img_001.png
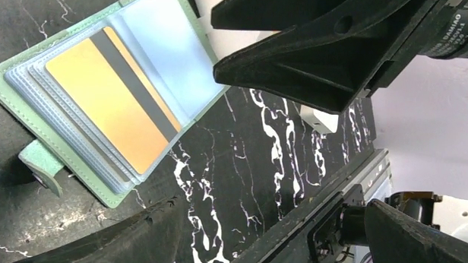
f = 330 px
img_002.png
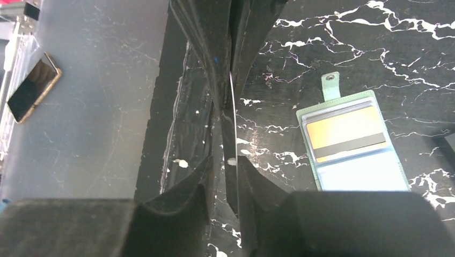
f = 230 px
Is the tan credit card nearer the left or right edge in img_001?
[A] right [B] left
[B]
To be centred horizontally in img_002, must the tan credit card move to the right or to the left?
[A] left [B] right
[A]
